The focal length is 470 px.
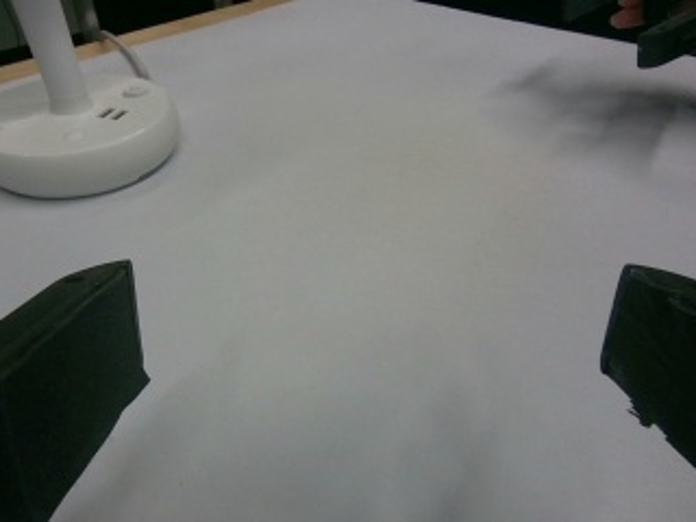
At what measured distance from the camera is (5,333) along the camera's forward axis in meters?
0.064

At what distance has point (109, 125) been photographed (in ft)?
0.866

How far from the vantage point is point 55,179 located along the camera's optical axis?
0.244 m

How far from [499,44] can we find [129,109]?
39.3cm

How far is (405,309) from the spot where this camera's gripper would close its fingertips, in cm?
10.2

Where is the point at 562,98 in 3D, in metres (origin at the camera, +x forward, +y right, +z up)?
(0.402, 0.179, 0.136)

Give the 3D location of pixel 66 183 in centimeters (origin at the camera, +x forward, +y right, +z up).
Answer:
(24.7, -15.2, 4.2)

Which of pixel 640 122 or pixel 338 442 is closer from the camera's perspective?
pixel 338 442

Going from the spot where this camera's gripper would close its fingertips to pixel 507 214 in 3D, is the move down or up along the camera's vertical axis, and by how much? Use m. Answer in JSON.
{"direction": "up", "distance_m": 0.034}

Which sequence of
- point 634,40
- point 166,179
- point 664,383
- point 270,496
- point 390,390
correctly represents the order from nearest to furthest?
point 664,383 → point 270,496 → point 390,390 → point 166,179 → point 634,40

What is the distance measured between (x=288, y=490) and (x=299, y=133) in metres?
0.246

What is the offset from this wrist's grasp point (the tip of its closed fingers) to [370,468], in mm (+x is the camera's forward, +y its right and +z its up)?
(44, 3, -62)

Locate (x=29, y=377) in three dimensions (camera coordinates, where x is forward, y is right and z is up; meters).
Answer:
(0.061, -0.043, -0.016)

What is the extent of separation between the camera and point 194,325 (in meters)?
0.198

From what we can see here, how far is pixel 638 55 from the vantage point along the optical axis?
0.994ft

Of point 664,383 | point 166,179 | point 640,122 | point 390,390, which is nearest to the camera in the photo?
point 664,383

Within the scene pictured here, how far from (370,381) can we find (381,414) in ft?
0.047

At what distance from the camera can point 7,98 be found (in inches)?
11.04

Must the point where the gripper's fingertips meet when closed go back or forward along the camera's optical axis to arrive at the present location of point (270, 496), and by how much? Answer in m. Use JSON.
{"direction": "forward", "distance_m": 0.035}

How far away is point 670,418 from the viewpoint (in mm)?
77

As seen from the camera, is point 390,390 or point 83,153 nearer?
point 390,390

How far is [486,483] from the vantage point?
157 millimetres

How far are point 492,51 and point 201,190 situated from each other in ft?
1.185

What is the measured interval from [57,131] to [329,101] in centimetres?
19.8

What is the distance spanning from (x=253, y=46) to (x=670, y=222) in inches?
15.27

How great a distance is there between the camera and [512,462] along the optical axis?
0.538 ft

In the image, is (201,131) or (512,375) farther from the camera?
(201,131)
